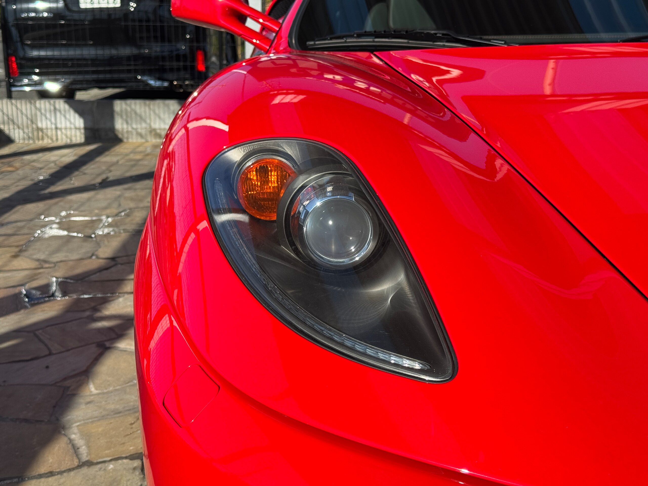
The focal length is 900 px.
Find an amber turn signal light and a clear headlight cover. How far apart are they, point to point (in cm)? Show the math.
Amber turn signal light: at (264, 186), depth ~ 133.1 cm
Clear headlight cover: at (326, 255), depth ~ 128.4 cm
Difference in the image plane ~ 13.7 cm
Depth difference = 133.1 - 128.4 = 4.7 cm
Total distance = sqrt(difference in the image plane**2 + depth difference**2) = sqrt(13.7**2 + 4.7**2) = 14.5 cm
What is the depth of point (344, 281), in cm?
126.9
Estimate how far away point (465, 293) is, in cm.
118.4
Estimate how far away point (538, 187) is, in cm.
131.6
